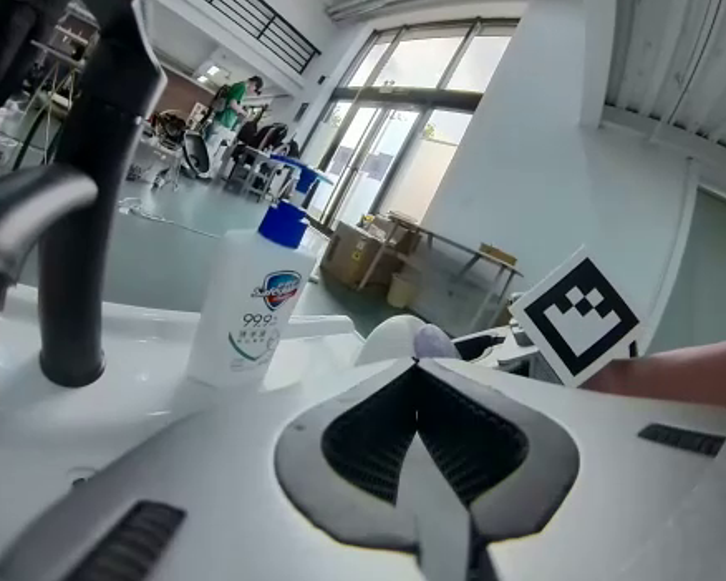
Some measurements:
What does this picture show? A wide-angle gripper view shows a white pump bottle with a blue top beside a black faucet on a white sink, with a bright workspace and a person in green behind.
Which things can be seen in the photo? Pump bottle, faucet, sink, gripper, square black-and-white marker, cardboard boxes, tables, glass doors, person
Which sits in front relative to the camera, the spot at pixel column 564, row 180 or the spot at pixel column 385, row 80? the spot at pixel column 564, row 180
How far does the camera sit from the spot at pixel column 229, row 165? 14.6 feet
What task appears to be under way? A gripper seems to be working at a sink, perhaps to handle something on or near it.
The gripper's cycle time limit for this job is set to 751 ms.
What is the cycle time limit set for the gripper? The cycle time limit is 751 ms.
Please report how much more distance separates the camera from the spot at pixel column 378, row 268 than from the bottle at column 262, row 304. 6.7 feet
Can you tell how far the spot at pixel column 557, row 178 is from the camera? 5.3 feet
